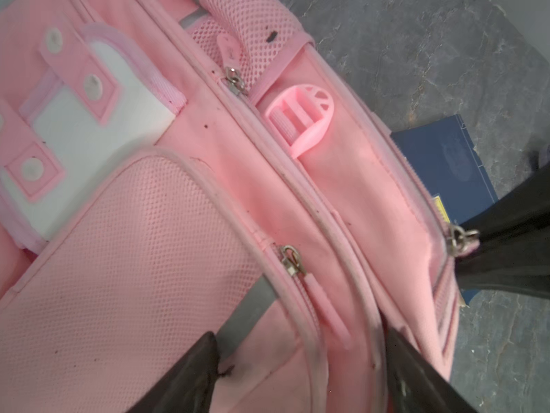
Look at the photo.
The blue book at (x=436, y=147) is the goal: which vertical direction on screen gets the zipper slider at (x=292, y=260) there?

Up.

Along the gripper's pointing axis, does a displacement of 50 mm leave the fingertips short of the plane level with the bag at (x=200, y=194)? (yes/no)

No.

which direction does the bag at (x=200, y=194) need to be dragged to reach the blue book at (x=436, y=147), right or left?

Right.

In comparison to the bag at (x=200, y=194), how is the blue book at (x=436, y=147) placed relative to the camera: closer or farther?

Farther.

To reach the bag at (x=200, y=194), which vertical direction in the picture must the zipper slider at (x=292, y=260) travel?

Up.

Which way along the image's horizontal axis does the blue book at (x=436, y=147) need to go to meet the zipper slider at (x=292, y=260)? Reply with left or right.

Left.

